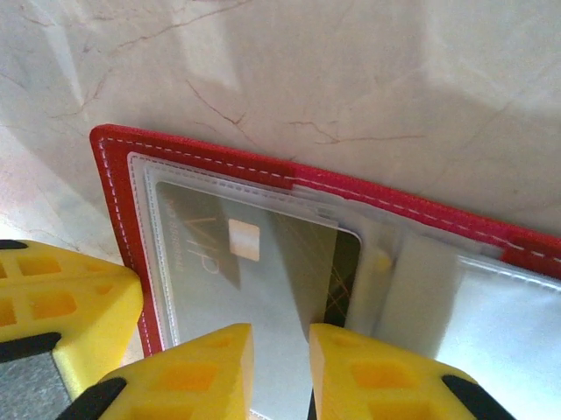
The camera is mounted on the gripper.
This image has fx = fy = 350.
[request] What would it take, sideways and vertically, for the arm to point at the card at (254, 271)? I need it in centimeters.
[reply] 0.7 cm to the left; 1.6 cm up
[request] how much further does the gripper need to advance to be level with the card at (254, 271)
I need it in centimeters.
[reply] 0.9 cm
